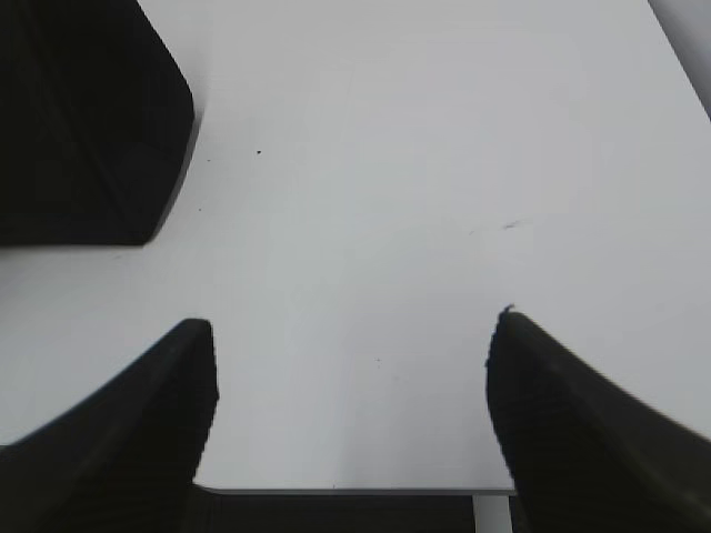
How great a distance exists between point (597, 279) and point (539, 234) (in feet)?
0.16

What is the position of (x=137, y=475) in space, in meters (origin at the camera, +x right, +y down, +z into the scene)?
(-0.033, 0.034, 0.081)

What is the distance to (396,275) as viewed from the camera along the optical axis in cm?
38.8

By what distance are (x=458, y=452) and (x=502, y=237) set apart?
0.518ft

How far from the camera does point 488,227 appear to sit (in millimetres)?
406

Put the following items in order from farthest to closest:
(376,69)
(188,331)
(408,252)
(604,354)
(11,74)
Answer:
(376,69) → (408,252) → (604,354) → (11,74) → (188,331)

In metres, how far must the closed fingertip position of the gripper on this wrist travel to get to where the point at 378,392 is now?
0.23

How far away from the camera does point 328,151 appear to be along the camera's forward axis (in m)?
0.46

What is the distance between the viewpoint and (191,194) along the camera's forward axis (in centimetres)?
44.4

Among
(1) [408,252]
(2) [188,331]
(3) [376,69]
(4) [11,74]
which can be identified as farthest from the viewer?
(3) [376,69]

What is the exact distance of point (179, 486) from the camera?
100mm

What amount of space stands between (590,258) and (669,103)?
0.585 feet

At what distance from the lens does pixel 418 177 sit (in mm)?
437

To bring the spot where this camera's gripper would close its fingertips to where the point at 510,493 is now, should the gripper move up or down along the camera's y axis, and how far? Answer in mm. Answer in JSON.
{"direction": "down", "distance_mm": 113}

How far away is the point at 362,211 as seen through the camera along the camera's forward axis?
0.42 m

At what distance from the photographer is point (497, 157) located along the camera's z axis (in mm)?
443

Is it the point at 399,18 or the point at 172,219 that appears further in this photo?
the point at 399,18

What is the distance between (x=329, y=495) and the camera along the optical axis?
0.32 m

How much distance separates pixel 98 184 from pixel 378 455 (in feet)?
0.82

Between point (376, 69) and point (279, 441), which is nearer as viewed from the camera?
point (279, 441)

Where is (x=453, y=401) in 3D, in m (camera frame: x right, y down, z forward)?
(0.059, 0.095, 0.335)

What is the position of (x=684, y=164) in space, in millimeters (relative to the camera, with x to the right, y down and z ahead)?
(252, -63, 423)

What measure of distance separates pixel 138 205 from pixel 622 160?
1.213ft

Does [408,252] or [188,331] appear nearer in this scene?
[188,331]

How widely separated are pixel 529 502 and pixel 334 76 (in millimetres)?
464

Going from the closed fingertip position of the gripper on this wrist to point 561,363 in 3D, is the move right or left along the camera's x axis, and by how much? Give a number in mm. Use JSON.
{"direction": "right", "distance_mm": 36}

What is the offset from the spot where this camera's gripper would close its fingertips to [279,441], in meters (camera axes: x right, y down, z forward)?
(-0.046, 0.092, 0.209)
